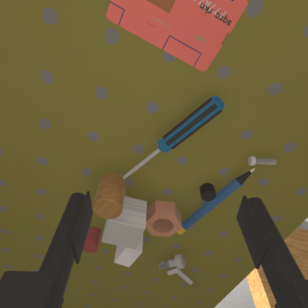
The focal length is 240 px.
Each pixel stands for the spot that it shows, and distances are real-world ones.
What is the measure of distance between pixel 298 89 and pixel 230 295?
2.527m

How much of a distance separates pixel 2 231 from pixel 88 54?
27.2 centimetres

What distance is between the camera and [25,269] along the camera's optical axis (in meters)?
0.370

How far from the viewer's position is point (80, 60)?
188 millimetres

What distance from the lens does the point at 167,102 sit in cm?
20.8

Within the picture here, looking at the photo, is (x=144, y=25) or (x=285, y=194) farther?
(x=285, y=194)

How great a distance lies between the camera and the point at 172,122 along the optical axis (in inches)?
8.62

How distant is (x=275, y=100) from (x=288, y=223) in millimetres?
170

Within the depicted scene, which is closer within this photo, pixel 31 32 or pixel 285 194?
pixel 31 32

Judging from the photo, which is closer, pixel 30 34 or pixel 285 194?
pixel 30 34

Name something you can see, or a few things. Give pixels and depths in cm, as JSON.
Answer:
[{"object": "bolt", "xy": [260, 161], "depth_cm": 23.4}, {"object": "cylinder", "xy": [110, 196], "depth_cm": 22.4}, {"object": "cap", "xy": [207, 192], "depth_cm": 25.2}, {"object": "card", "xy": [180, 25], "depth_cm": 17.3}, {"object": "screwdriver", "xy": [185, 128], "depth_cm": 20.6}, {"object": "nut", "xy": [163, 224], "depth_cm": 28.7}]

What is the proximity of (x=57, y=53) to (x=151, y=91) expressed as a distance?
0.265ft

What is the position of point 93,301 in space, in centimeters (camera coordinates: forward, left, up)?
(42.7, 11.0, -26.8)

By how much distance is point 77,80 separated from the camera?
0.198 m

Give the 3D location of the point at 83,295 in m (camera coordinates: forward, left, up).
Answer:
(0.414, 0.124, -0.249)

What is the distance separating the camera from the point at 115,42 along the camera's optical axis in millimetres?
181

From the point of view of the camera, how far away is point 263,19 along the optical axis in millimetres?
171

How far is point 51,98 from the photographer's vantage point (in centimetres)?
20.7
